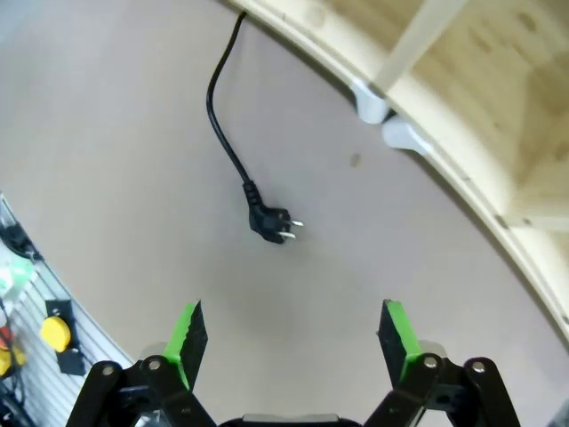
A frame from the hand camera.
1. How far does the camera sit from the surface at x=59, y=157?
344 millimetres
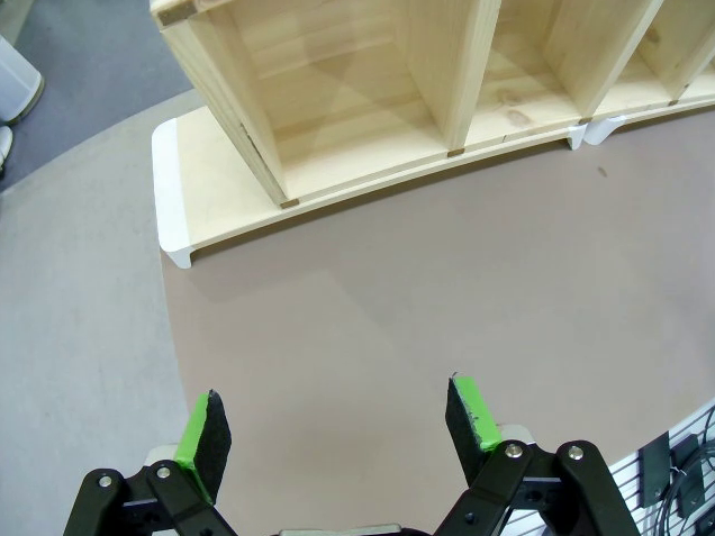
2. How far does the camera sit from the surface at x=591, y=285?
441 millimetres
